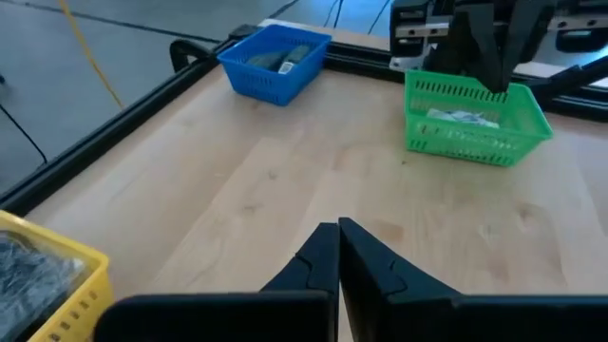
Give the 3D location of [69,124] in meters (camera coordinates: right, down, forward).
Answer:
(-1.383, -0.291, 1.779)

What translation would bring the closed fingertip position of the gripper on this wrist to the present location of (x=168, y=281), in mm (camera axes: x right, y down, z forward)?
(-125, 70, 145)

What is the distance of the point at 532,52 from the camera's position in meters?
0.26

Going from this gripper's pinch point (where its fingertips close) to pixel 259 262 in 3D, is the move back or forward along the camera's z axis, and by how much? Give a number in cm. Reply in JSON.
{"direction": "forward", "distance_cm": 15.9}

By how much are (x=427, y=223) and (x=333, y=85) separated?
0.28 m

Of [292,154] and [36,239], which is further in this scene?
[292,154]

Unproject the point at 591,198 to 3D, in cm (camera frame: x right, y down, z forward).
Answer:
(30.8, 2.5, 33.0)

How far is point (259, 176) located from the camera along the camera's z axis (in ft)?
1.12

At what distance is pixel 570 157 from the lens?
377 millimetres

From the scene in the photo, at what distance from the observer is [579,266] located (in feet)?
0.89

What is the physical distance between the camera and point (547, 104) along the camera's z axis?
44.2cm

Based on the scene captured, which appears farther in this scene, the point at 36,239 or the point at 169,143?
the point at 169,143

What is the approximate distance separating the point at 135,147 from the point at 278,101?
0.19 m

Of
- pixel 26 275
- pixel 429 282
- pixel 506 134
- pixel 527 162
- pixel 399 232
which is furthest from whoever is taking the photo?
pixel 527 162

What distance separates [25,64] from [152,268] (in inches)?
117.53

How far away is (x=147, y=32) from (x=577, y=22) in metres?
3.27

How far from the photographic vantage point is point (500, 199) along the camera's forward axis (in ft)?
1.07

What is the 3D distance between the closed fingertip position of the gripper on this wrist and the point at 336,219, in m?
0.20

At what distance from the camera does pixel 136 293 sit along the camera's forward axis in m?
0.25

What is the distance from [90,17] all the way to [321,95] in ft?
11.98

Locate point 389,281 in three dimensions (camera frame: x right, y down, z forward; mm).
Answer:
(17, 22, 63)

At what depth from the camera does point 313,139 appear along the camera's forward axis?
39.2cm

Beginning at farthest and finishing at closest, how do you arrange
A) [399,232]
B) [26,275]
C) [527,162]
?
1. [527,162]
2. [399,232]
3. [26,275]

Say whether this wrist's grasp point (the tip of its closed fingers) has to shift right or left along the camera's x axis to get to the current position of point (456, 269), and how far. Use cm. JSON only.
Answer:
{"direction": "right", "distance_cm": 12.1}

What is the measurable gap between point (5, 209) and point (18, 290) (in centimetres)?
14.0

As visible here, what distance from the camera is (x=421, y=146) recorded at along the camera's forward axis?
37.0cm

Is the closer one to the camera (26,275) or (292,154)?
(26,275)
